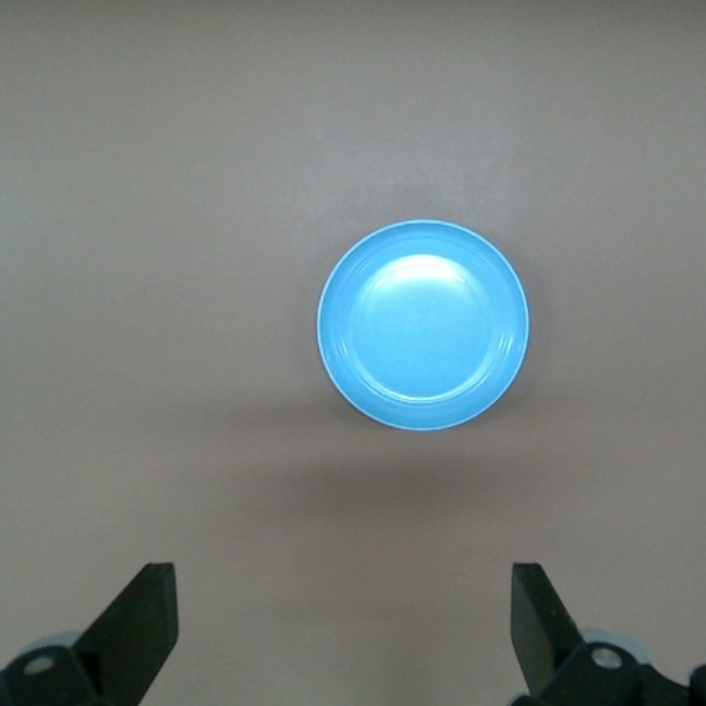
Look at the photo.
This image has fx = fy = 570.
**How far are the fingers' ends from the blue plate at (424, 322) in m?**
0.402

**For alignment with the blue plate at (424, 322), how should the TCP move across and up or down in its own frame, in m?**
right by 0.051 and up by 0.063

